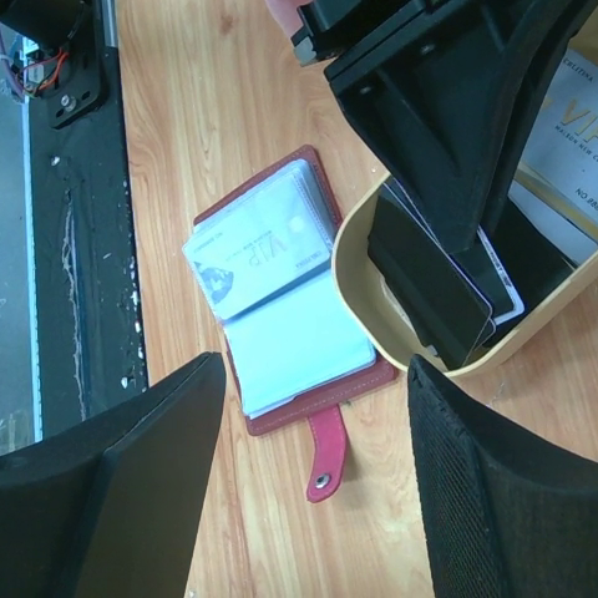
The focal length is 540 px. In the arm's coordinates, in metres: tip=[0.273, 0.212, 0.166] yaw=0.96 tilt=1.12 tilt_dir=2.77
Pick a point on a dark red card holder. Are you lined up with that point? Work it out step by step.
Dark red card holder: at (315, 405)
Going straight down, the gripper lands at: (449, 384)
Error right in the image ≈ -0.078 m
Error up in the image ≈ -0.011 m
Image right, in the arm's axes = (cos(yaw), sin(yaw)) = (cos(0.96), sin(0.96)) = (0.574, 0.819)
Image up, in the arm's axes = (-sin(yaw), cos(yaw)) = (-0.819, 0.574)
Move = error right × image right + error up × image up = -0.078 × (0.574, 0.819) + (-0.011) × (-0.819, 0.574) = (-0.036, -0.070) m
Target = tip + move = (0.273, 0.212) + (-0.036, -0.070) = (0.237, 0.142) m
Length of the move = √((-0.036)² + (-0.070)²) = 0.079 m
Lined up (within 0.02 m)? 0.079 ≥ 0.02, so no
